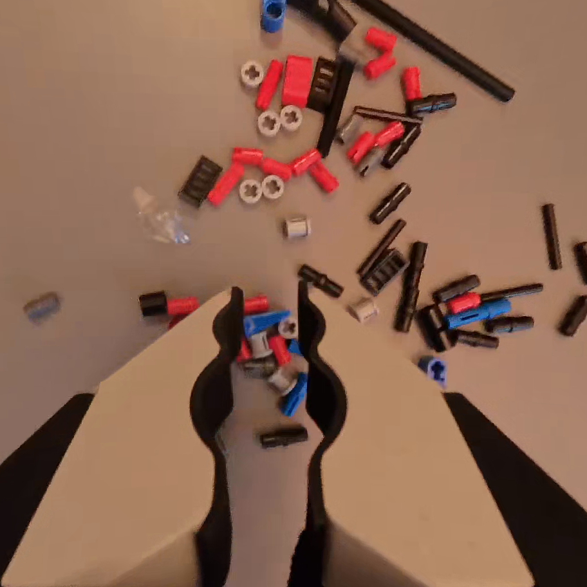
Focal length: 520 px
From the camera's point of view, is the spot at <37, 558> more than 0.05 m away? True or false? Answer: true
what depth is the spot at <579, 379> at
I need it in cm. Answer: Somewhere near 19.7 cm.
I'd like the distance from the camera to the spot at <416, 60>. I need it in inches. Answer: Roughly 7.4 in from the viewpoint.
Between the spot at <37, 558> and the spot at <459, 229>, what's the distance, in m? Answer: The distance is about 0.167 m.
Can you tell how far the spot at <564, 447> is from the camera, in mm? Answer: It's 195 mm away.
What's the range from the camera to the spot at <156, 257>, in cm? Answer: Maybe 17.1 cm.
